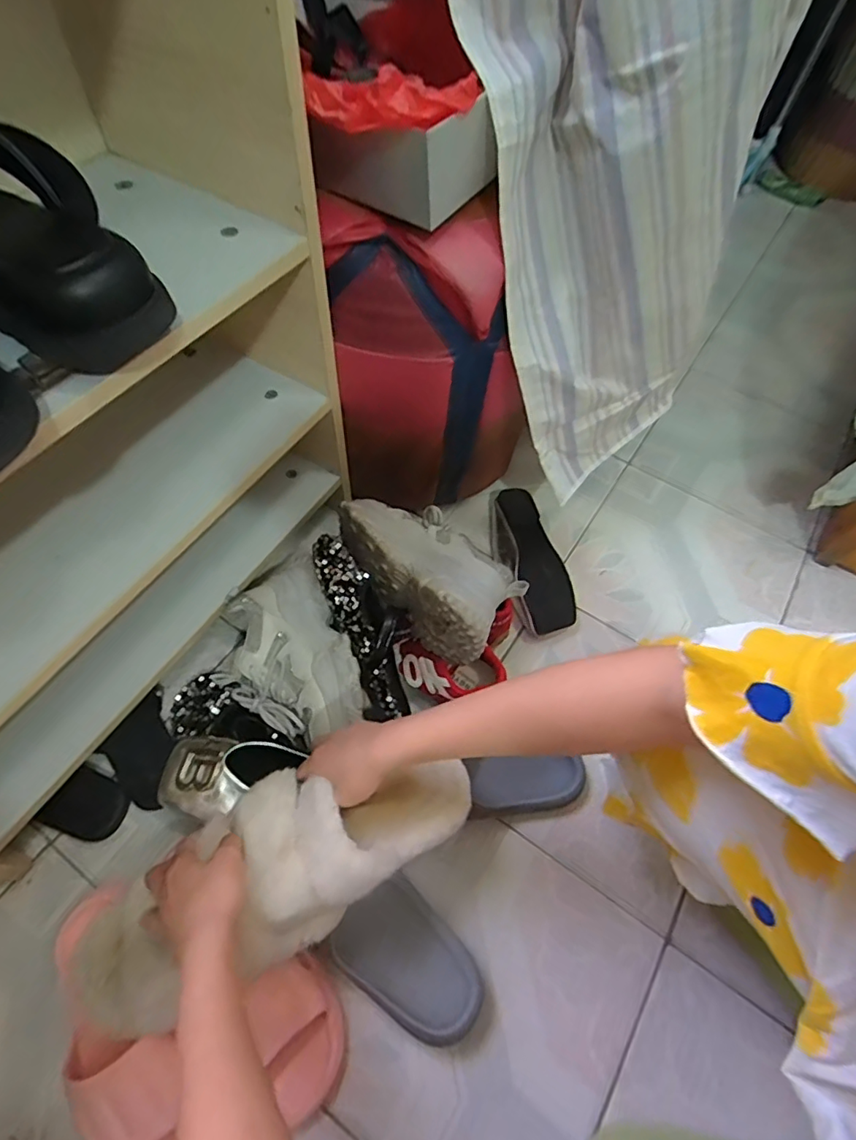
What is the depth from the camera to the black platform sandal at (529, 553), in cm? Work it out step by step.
Edge pixels: (502, 489), (559, 632)
True size across the view ≈ 22.5 cm
Size in the image = √((559 − 502)² + (632 − 489)²) = 154 px
Focal length ≈ 540 px
Depth = focal length × true size ÷ size in the image = 540 × 22.5 ÷ 154 = 78.9 cm
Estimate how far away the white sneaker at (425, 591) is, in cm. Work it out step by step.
Edge pixels: (342, 503), (490, 630)
True size across the view ≈ 23.3 cm
Size in the image = √((490 − 342)² + (630 − 503)²) = 195 px
Depth = focal length × true size ÷ size in the image = 540 × 23.3 ÷ 195 = 64.5 cm
